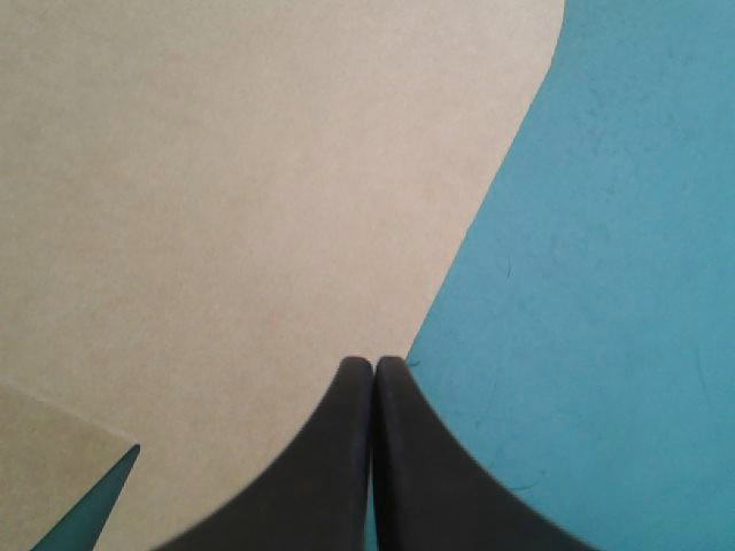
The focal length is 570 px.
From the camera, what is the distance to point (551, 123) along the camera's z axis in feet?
1.033

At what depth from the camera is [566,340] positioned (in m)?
0.306

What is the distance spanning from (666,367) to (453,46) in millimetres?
210

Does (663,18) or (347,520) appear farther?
(663,18)

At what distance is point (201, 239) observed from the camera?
0.288m

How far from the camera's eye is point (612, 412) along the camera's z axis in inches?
12.04

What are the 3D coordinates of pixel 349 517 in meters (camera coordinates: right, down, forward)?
(-0.002, 0.031, 0.065)

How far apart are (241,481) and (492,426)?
0.130 metres

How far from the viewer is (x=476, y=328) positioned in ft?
0.989

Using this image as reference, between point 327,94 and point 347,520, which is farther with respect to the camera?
point 327,94

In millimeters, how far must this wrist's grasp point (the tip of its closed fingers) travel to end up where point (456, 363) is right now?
185

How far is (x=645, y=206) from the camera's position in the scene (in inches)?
12.49

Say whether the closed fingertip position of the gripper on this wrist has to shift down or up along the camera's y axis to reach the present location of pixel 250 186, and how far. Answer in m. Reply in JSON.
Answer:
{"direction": "up", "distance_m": 0.064}

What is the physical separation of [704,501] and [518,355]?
5.04 inches

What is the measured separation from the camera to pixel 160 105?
29.0 cm

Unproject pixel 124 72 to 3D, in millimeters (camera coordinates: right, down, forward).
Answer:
(-122, -89, 289)

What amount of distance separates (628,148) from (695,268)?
7.6cm

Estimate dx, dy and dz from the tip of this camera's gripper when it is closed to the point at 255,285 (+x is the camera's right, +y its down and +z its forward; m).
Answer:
(-0.058, -0.014, 0.167)

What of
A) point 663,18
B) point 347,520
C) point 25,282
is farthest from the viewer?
point 663,18

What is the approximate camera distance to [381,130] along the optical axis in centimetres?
30.3

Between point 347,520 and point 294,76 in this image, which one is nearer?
point 347,520

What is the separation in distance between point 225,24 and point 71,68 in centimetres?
7.9

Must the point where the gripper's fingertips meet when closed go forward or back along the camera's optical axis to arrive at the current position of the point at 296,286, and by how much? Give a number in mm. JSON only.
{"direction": "forward", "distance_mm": 169}

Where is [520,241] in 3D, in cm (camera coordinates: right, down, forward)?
(8.4, -0.4, 30.8)

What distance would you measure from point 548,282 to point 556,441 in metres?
0.083

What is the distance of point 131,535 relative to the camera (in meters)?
0.273

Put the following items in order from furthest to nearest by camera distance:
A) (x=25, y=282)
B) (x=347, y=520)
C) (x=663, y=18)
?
1. (x=663, y=18)
2. (x=25, y=282)
3. (x=347, y=520)
